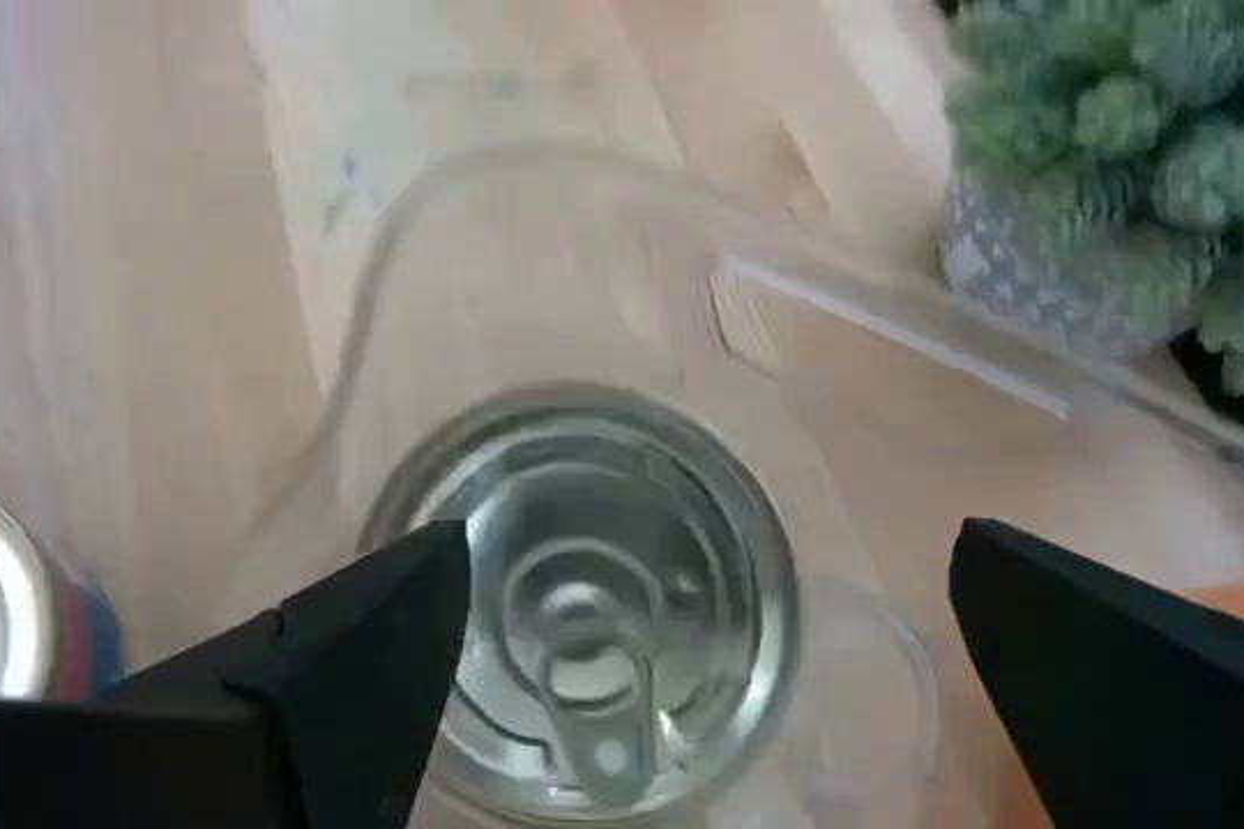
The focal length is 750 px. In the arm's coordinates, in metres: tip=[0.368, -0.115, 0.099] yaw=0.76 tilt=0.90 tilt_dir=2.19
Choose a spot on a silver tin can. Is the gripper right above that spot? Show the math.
Silver tin can: at (586, 611)
Going straight down, the gripper lands at: (611, 675)
Error right in the image ≈ -0.007 m
Error up in the image ≈ 0.015 m
Image right, in the arm's axes = (cos(yaw), sin(yaw)) = (cos(0.76), sin(0.76)) = (0.725, 0.689)
Image up, in the arm's axes = (-sin(yaw), cos(yaw)) = (-0.689, 0.725)
Move = error right × image right + error up × image up = -0.007 × (0.725, 0.689) + 0.015 × (-0.689, 0.725) = (-0.015, 0.006) m
New position = tip + move = (0.368, -0.115) + (-0.015, 0.006) = (0.353, -0.109) m
Length of the move = √((-0.015)² + 0.006²) = 0.016 m
Lined up (within 0.02 m)? 0.016 < 0.02, so yes
